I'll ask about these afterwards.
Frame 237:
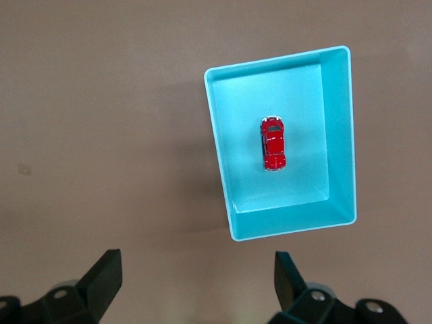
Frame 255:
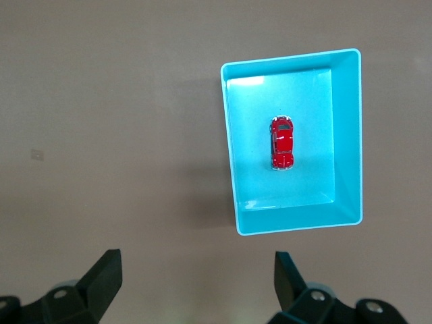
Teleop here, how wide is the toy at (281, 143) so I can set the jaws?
About 42 mm across.
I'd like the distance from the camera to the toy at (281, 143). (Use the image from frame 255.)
The depth is 529 mm.
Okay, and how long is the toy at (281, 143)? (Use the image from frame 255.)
Roughly 110 mm at its longest.
